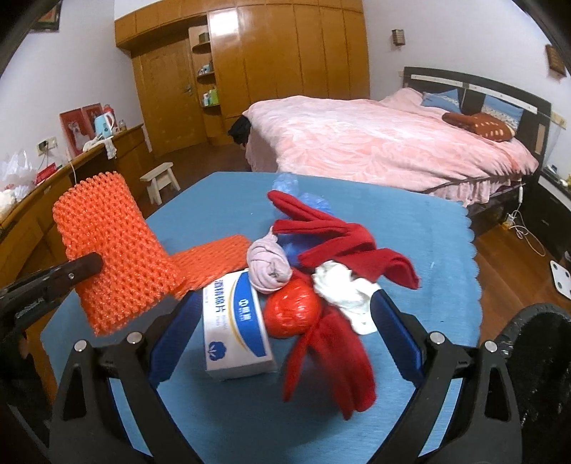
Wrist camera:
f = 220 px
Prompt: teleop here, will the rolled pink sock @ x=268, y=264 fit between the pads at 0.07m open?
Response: yes

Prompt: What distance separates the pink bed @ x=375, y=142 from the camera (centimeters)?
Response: 58.4cm

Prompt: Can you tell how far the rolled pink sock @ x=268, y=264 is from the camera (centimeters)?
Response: 19.2cm

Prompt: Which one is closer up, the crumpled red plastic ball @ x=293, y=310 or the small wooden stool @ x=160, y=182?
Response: the crumpled red plastic ball

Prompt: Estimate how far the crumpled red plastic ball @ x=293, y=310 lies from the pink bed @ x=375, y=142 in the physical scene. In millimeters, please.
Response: 595mm

